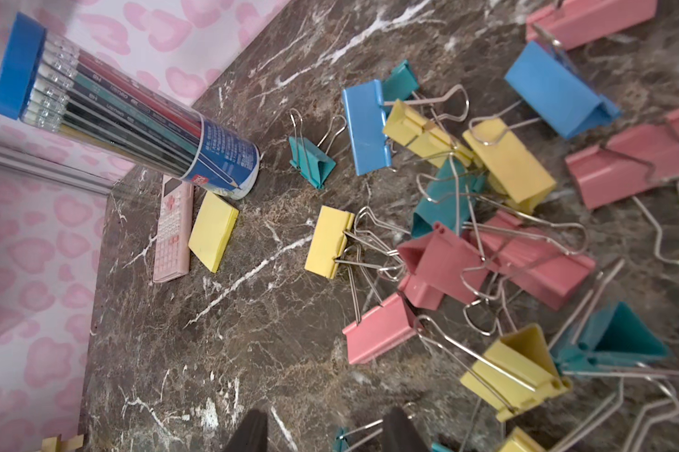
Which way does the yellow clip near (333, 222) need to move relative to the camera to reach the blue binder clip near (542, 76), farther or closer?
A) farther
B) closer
B)
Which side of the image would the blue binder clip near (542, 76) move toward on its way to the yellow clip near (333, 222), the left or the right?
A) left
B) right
A)
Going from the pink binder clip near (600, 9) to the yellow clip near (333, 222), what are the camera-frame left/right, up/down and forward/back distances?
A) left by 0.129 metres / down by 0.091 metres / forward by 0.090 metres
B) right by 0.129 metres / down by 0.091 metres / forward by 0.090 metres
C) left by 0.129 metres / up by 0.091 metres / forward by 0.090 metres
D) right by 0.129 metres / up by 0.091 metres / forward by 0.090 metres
A)
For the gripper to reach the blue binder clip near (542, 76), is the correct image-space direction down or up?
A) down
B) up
B)
